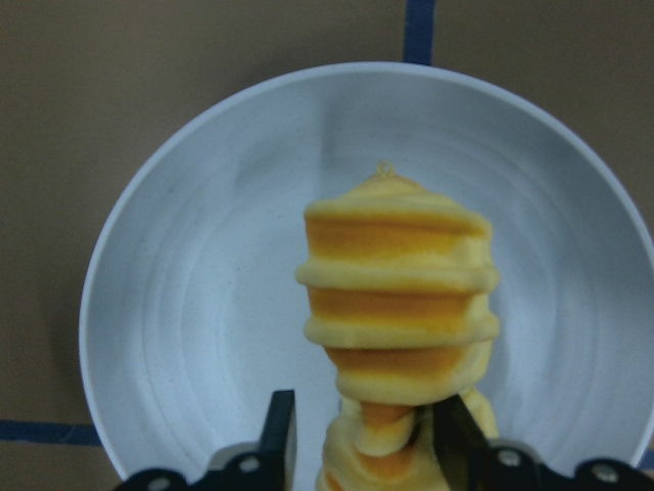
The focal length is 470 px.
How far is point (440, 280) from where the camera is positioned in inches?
4.88

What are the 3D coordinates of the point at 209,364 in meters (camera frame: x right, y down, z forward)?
(-0.049, 0.049, 0.189)

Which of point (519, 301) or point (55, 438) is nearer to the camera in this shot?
point (519, 301)

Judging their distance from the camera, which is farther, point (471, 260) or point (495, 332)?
point (495, 332)

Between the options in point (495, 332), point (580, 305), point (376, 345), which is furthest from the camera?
point (580, 305)

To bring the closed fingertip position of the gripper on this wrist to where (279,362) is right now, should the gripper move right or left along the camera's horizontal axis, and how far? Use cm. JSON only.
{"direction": "left", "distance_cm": 3.2}

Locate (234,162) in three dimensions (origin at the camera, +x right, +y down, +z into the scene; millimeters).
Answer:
(-34, -27, 162)

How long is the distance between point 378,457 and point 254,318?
72mm

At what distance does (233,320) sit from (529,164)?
0.405 ft

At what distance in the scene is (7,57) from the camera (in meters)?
0.173

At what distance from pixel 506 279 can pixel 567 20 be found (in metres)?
0.093

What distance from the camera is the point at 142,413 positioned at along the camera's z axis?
0.179 meters

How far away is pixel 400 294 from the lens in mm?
125

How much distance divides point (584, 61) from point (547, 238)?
0.063m

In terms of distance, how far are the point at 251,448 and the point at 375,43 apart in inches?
5.33

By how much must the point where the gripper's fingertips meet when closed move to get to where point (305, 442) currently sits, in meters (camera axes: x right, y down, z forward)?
(-0.022, 0.022, 0.035)

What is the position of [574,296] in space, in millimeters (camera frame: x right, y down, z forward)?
(90, 20, 175)

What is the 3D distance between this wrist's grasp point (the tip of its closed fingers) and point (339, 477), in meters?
0.023

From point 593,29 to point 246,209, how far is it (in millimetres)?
137

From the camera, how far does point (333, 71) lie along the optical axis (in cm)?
14.3

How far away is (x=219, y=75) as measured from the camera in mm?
171

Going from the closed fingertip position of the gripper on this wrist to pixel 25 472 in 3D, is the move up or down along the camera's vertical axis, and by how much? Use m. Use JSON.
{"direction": "down", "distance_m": 0.042}

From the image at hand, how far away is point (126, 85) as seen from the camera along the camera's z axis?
0.173m

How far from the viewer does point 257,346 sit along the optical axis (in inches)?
7.40

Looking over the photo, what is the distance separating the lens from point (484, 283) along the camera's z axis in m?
0.129

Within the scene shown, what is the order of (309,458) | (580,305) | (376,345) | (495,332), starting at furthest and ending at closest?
(309,458) → (580,305) → (495,332) → (376,345)

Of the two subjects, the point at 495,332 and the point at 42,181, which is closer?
the point at 495,332
